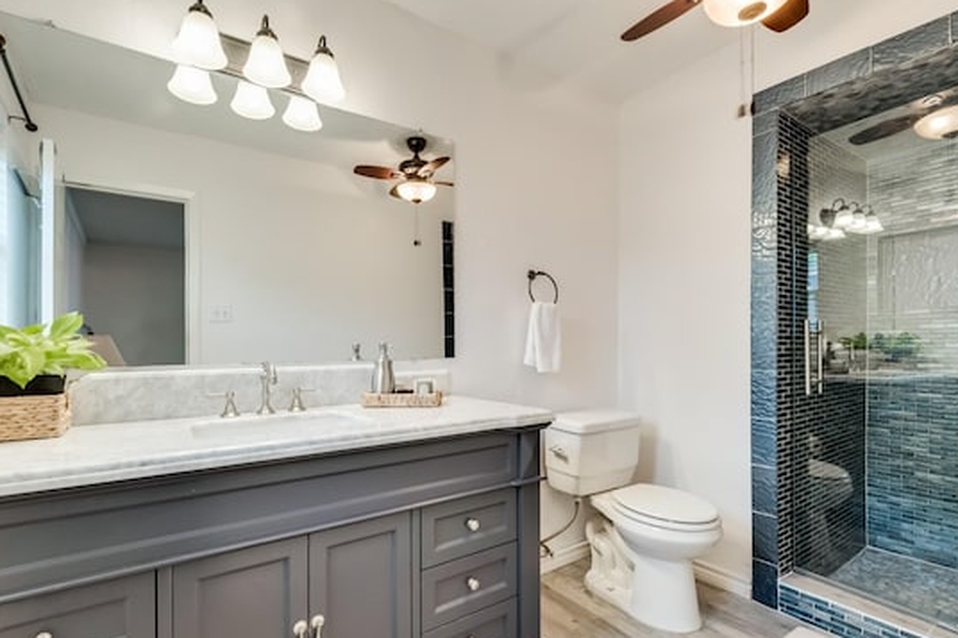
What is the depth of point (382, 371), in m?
1.755
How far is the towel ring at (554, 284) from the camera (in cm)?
228.5
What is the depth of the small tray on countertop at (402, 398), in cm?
166.8
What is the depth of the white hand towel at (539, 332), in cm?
220.1
